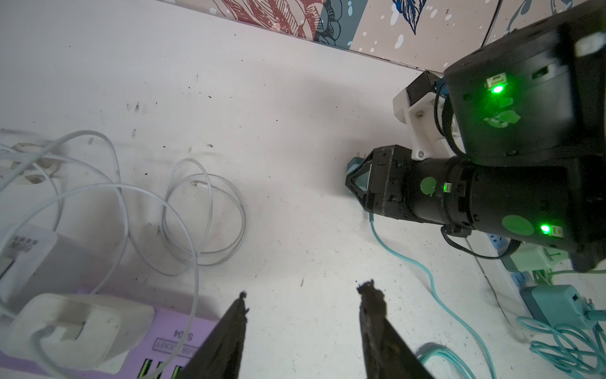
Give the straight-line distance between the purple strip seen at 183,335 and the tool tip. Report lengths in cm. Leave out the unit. 12.6
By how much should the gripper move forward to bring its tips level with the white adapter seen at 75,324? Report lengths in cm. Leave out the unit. 0.8
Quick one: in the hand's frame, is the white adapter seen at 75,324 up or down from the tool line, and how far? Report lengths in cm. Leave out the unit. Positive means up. -2.3
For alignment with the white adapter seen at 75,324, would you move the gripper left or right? left
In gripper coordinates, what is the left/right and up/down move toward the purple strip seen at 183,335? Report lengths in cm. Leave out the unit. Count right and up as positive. -8.9, -8.1
